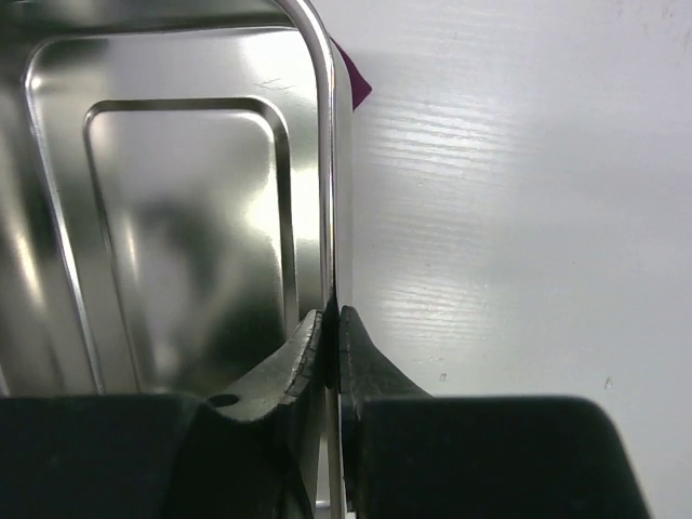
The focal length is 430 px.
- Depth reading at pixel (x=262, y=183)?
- Approx. 7.7 inches.
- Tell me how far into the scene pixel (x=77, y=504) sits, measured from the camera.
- Approx. 1.1 inches.
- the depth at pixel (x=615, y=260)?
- Approx. 8.5 inches.
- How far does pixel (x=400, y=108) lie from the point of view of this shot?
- Approx. 7.6 inches.
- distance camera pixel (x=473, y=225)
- Approx. 8.2 inches.
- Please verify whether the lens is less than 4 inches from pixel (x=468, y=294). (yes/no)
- No.
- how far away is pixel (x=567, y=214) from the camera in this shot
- Approx. 8.2 inches.
